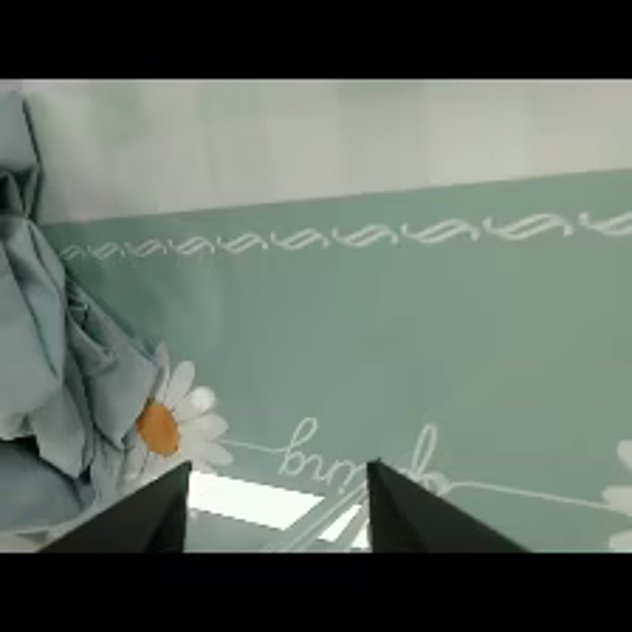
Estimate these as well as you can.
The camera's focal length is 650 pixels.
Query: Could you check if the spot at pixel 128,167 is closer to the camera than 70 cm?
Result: Yes
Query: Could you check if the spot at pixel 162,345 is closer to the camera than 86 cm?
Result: Yes
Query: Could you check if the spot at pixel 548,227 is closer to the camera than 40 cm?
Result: Yes
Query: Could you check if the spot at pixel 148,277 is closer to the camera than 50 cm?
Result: Yes
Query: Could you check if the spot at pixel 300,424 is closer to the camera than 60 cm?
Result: Yes
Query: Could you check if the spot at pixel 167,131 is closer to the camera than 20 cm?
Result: No
